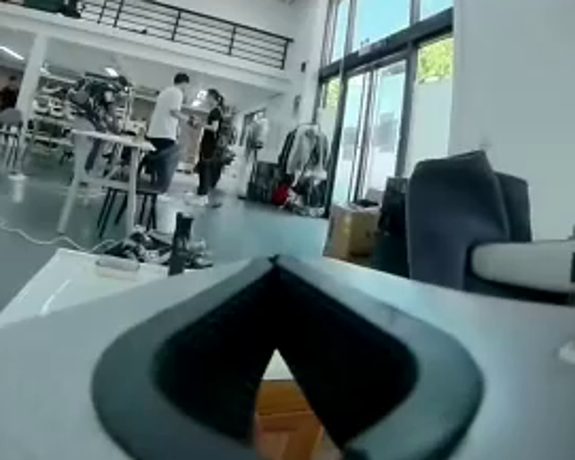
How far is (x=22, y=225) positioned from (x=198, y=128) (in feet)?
8.720

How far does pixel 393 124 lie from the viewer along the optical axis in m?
3.876

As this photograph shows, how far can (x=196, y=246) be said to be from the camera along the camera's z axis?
2253 mm

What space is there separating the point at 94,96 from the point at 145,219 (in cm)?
208.4

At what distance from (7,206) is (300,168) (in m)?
4.024

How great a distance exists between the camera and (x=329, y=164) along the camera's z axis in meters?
5.154

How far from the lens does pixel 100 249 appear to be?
1983mm

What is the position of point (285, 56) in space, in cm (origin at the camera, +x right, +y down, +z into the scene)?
(-0.1, -344.8, 575.5)

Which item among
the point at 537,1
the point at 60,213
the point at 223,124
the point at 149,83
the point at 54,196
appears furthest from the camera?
the point at 149,83

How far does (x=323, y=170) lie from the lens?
5156mm

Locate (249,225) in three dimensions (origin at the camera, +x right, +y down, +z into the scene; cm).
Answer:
(-43.6, -4.1, 377.0)

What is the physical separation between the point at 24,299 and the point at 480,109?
302.4 centimetres

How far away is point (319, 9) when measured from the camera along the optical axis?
5126mm

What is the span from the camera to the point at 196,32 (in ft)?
16.619

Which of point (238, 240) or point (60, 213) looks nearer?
point (60, 213)

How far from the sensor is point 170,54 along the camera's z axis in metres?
5.022

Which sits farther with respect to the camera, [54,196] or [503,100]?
[54,196]

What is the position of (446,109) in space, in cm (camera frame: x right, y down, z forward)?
(175.1, -119.2, 311.7)

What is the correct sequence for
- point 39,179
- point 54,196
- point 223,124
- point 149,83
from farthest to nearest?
point 149,83 > point 223,124 > point 39,179 > point 54,196

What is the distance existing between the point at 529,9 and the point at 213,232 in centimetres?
344.4

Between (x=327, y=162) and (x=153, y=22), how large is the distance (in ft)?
13.790

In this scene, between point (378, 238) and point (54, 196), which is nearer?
point (378, 238)

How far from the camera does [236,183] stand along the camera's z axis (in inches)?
239.38
